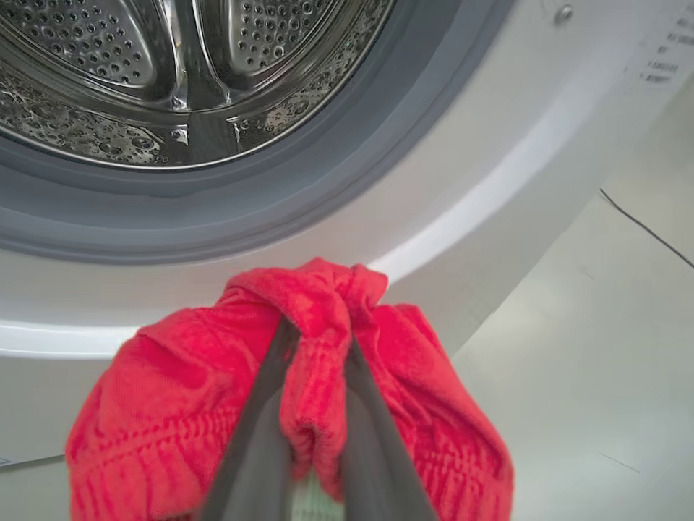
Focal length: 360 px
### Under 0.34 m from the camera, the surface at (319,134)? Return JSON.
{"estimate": true}

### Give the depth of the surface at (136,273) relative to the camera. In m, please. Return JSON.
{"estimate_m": 0.194}

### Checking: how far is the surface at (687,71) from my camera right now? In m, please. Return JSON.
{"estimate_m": 0.183}

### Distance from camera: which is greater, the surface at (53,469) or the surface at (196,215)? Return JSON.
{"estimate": "surface at (53,469)"}

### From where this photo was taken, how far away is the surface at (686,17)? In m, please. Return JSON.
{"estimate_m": 0.155}

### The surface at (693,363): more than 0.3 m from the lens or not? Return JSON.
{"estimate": true}

